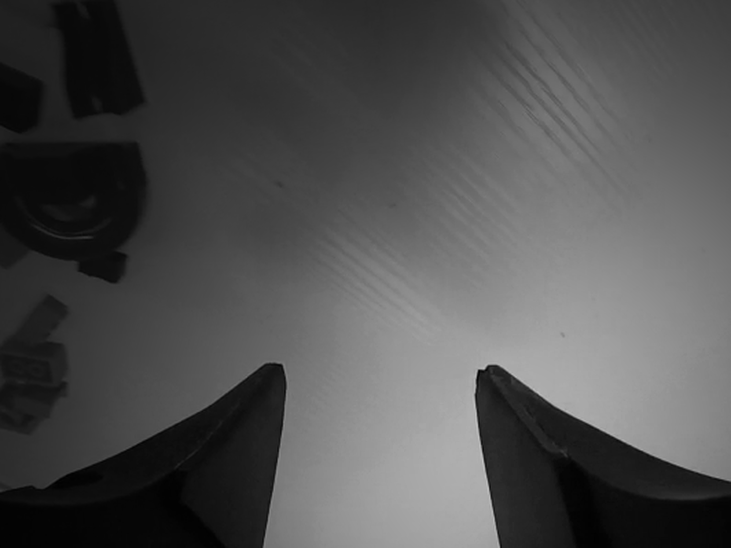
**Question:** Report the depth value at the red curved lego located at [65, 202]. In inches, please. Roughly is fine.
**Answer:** Roughly 7 inches

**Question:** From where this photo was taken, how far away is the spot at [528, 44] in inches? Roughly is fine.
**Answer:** Roughly 7 inches

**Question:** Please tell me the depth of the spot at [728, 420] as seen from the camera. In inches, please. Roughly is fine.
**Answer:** Roughly 9 inches

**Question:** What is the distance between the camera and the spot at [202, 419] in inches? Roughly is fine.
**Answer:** Roughly 4 inches

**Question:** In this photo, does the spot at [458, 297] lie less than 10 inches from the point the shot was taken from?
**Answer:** Yep

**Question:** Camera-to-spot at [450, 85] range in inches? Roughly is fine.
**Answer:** Roughly 7 inches

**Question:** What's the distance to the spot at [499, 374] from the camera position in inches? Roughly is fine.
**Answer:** Roughly 5 inches

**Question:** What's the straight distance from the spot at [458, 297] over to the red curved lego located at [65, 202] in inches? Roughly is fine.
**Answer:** Roughly 6 inches

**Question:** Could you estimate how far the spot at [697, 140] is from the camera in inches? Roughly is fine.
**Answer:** Roughly 7 inches

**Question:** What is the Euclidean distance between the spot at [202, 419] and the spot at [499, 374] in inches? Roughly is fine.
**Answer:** Roughly 3 inches

